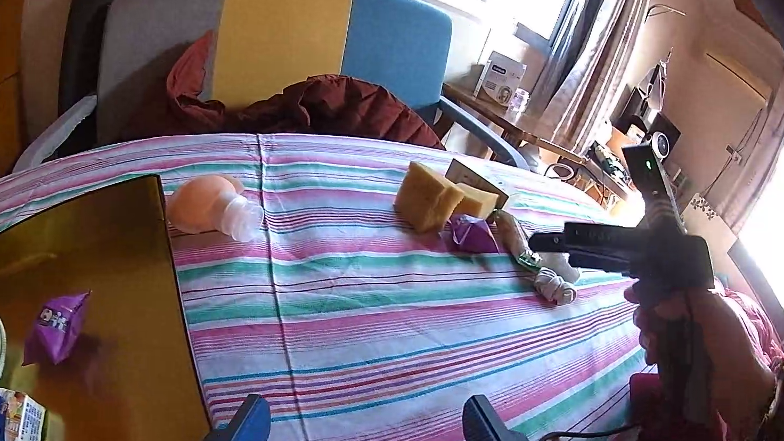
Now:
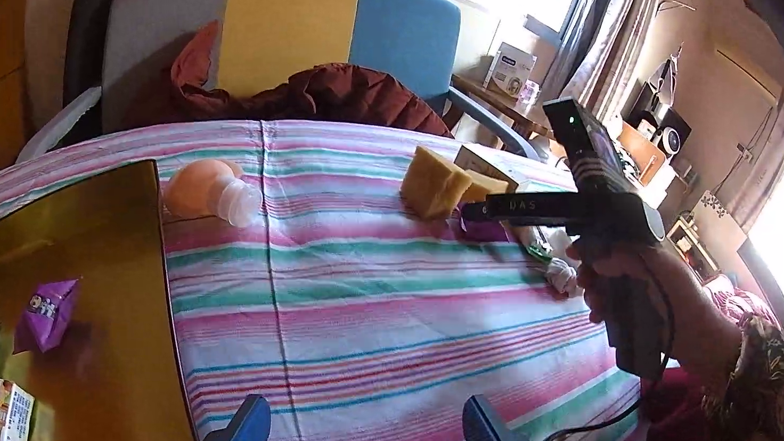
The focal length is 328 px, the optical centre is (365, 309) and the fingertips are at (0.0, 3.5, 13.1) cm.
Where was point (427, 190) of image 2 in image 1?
[422, 205]
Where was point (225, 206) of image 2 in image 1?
[228, 222]
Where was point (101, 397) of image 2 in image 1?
[112, 408]
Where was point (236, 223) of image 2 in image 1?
[238, 239]
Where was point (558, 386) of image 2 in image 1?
[547, 390]
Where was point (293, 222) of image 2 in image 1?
[293, 237]
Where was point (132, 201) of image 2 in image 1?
[136, 216]
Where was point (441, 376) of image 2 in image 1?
[437, 382]
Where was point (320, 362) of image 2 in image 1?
[324, 371]
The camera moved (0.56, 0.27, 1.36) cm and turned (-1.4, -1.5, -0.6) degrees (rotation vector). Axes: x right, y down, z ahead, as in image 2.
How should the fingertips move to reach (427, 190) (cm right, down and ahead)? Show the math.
Match in image 1: (422, 205)
Lens distortion: small
Corrected for the turn = (422, 205) rotated by (1.4, 1.5, 0.6) degrees = (433, 196)
Parallax in x = 433 - 427 = 6 px, too small to triangulate
Depth: about 31.0 cm
Right of the camera: about 6.3 cm
Down from the camera: about -12.0 cm
From the fingertips = (right, down, depth) - fingertips = (6.3, -12.0, 31.0) - (0.0, 3.5, 13.1) = (6.3, -15.5, 17.9) cm
Is that point where the fingertips would close? no
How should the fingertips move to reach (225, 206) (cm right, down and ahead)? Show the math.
Match in image 1: (228, 222)
Lens distortion: too large to triangulate
Depth: about 23.3 cm
Right of the camera: about -11.1 cm
Down from the camera: about -8.1 cm
From the fingertips = (right, down, depth) - fingertips = (-11.1, -8.1, 23.3) - (0.0, 3.5, 13.1) = (-11.1, -11.6, 10.2) cm
Is that point where the fingertips would close? no
